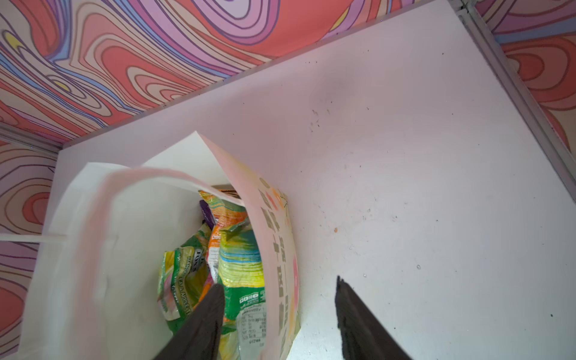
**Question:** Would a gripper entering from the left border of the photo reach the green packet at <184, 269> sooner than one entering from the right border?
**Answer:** Yes.

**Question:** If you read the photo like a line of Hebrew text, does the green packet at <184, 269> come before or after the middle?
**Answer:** After.

